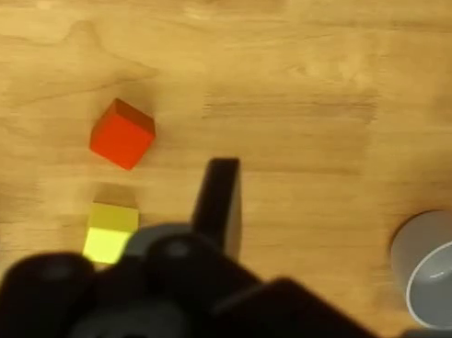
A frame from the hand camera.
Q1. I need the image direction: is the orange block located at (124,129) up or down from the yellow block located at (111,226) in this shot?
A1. up

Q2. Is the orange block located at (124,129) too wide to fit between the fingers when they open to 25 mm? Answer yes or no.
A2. yes

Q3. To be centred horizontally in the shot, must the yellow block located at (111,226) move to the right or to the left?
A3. right

